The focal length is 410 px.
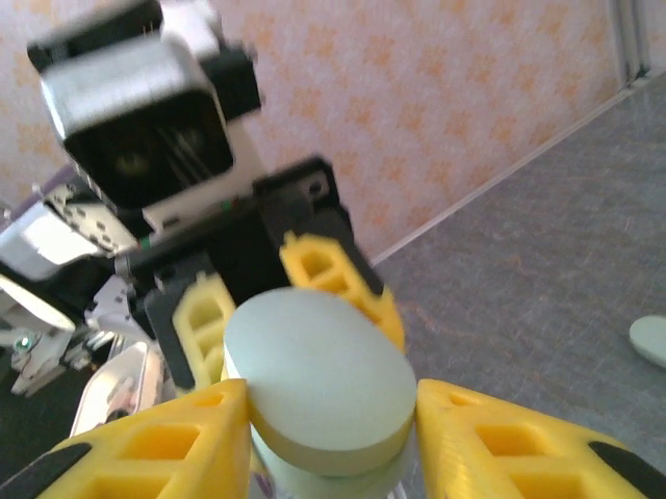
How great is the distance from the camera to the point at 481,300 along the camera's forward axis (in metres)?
0.55

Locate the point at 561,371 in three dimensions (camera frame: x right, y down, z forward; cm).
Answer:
(23.9, 13.4, 43.0)

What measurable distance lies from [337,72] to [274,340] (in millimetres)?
620

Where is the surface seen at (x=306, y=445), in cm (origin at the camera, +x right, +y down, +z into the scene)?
(-0.6, 3.9, 7.9)

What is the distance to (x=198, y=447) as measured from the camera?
6.3cm

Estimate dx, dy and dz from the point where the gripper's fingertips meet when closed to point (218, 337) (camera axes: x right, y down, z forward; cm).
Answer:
(-3.8, -0.6, 3.6)

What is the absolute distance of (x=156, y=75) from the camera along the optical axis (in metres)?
0.11

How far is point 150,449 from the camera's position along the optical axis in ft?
0.23

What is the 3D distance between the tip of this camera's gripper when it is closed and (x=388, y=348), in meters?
0.02

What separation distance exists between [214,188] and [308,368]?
0.10m

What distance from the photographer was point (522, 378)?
447 mm

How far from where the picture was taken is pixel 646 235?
0.49 meters

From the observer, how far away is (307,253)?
0.478 feet

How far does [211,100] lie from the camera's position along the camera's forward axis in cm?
11.3

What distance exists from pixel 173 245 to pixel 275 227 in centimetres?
3.9

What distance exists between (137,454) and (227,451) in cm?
1.5

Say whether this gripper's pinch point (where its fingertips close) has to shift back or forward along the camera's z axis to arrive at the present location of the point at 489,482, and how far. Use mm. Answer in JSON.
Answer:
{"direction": "back", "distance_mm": 39}

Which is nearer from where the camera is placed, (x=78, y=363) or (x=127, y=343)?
(x=127, y=343)

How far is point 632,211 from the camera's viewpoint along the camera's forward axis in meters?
0.52

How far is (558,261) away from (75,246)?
0.55 meters

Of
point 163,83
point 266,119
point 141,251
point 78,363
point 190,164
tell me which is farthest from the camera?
point 78,363

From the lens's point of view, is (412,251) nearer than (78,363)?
Yes

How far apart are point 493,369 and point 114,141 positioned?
1.544ft

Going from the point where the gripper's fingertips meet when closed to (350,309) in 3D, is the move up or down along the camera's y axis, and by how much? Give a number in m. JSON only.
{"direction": "up", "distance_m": 0.017}

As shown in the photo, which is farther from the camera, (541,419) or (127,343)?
(127,343)

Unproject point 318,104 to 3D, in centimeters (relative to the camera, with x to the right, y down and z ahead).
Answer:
(-3.0, -23.1, 66.1)

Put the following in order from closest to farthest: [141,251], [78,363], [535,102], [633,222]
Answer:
[141,251], [633,222], [535,102], [78,363]
